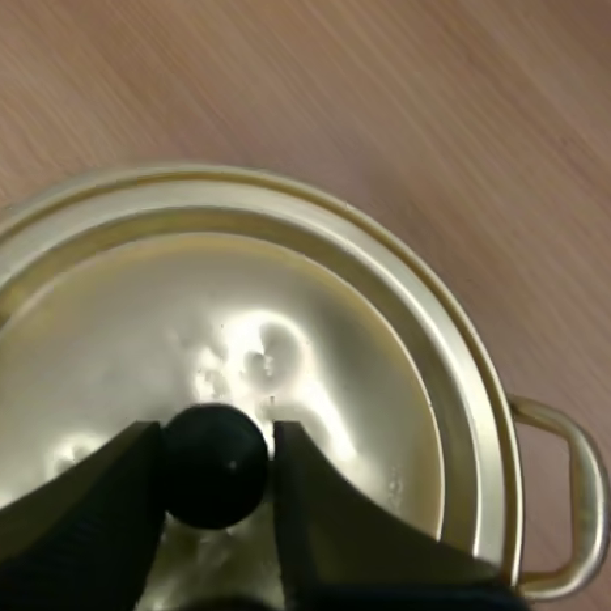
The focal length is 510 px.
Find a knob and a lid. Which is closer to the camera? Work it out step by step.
Knob: pixel (217, 452), depth ~ 11.6 cm
Lid: pixel (276, 329), depth ~ 14.3 cm
Compare the depths: 11.6 < 14.3
Closer to the camera: knob
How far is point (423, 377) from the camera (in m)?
0.148
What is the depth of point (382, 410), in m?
0.146
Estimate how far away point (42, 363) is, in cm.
13.2
